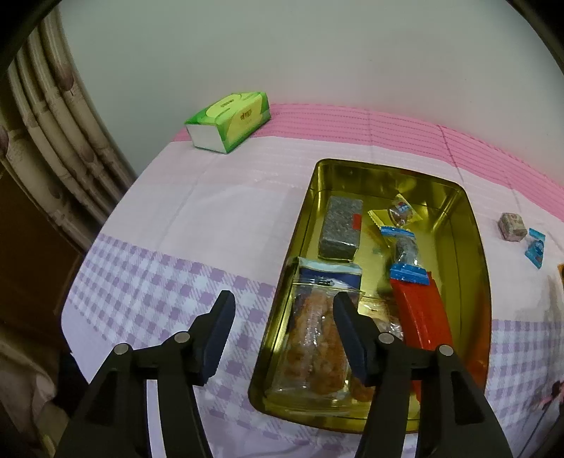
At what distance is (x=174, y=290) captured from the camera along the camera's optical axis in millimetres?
210

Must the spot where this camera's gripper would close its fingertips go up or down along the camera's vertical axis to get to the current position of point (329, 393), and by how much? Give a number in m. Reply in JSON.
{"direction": "down", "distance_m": 0.071}

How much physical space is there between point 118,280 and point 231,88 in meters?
0.467

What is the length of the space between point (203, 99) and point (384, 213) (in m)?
0.523

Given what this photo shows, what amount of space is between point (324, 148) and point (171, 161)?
0.283 m

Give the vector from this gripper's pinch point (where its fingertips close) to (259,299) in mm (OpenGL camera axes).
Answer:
(-21, -22, -66)

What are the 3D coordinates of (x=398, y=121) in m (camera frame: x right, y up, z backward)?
(0.230, 0.233, -0.341)

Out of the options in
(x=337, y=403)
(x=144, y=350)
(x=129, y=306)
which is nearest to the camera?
(x=144, y=350)

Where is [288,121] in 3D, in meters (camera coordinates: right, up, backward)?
(0.011, 0.225, -0.375)

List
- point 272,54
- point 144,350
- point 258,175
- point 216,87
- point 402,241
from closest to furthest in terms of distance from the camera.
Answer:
1. point 144,350
2. point 402,241
3. point 258,175
4. point 272,54
5. point 216,87

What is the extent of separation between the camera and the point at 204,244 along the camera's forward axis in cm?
23.9

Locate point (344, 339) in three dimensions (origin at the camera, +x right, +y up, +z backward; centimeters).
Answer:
(2.8, -4.6, -8.8)

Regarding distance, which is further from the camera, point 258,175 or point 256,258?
point 258,175

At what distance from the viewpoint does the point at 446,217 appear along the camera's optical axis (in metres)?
0.214

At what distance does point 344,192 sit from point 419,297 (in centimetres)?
15.0

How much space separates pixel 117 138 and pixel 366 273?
3.280ft

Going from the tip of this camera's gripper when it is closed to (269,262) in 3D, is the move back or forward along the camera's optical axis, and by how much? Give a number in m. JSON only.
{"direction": "forward", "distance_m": 0.087}

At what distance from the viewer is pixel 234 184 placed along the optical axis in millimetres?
290

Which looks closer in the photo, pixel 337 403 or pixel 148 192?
pixel 337 403

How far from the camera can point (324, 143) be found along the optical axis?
0.321 m

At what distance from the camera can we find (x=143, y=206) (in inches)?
11.86

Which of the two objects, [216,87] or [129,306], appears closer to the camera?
[129,306]

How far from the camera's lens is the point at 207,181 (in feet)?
0.995

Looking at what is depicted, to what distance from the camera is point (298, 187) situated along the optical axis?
27.0 cm

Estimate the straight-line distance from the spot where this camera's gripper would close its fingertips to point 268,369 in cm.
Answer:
5.9

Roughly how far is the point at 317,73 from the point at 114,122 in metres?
0.775

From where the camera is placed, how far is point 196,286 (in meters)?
0.208
